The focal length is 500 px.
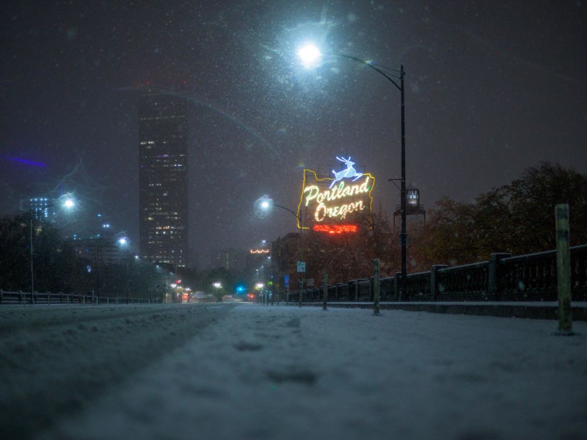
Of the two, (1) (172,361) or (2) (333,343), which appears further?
(2) (333,343)

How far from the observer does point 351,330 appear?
16.3 feet

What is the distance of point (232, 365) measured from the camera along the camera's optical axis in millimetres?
2240

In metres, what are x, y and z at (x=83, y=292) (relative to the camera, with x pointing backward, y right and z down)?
(-72.08, -30.44, 10.57)

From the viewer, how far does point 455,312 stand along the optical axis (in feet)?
41.0

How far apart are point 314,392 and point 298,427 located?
40 cm

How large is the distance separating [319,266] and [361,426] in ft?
187

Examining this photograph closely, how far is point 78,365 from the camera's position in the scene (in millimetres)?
2132

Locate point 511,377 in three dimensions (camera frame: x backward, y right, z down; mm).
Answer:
(-2178, 934, 674)

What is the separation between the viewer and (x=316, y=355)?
8.84ft

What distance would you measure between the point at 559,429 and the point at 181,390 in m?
1.13

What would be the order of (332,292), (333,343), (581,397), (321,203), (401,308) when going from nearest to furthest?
(581,397) < (333,343) < (401,308) < (332,292) < (321,203)

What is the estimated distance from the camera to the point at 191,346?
3.00m

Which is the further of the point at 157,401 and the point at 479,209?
the point at 479,209

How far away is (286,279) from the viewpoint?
2212 inches

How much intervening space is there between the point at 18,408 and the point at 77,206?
44.3 meters

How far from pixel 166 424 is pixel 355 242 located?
180 feet

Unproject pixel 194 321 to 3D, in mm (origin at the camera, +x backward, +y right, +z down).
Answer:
(-6301, -1244, 1286)

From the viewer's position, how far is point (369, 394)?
174cm

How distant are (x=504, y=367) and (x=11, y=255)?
60449 mm

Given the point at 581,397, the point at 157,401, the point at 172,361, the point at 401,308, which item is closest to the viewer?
the point at 157,401

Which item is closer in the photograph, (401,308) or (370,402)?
(370,402)

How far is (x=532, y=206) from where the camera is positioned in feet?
136
